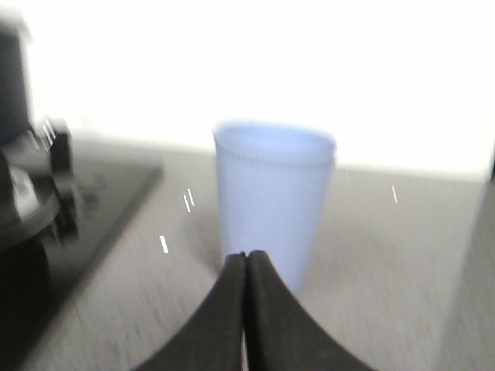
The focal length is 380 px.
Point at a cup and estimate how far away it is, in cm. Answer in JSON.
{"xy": [274, 168], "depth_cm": 21.3}
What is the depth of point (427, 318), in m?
0.272
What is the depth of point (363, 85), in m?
0.537
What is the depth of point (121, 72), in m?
0.547
